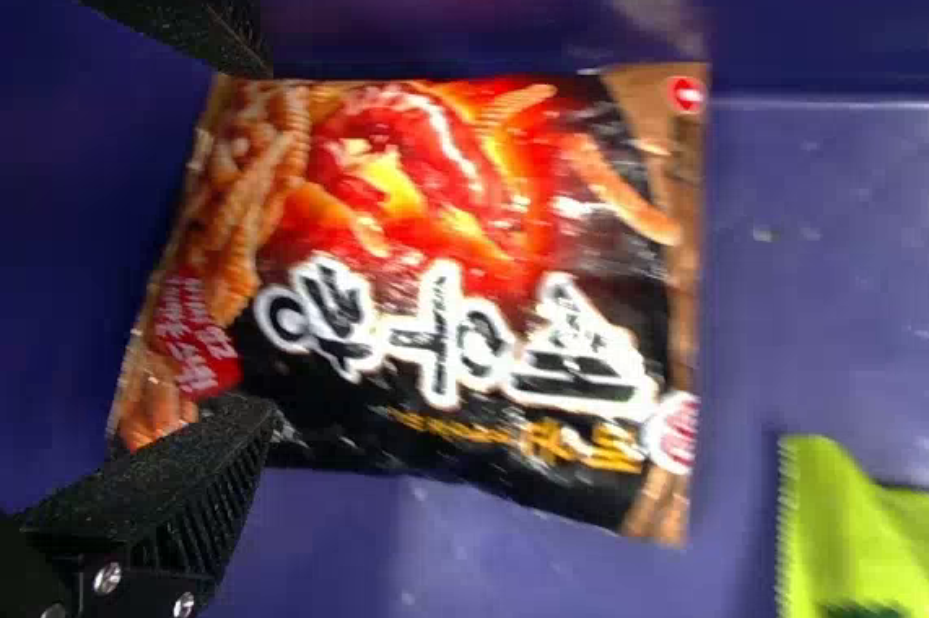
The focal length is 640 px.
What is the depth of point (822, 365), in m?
0.225
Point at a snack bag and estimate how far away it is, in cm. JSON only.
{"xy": [471, 192], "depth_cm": 21.7}
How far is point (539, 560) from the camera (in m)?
0.225
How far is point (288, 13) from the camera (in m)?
0.232
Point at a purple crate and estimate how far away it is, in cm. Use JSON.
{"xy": [894, 291], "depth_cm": 22.7}
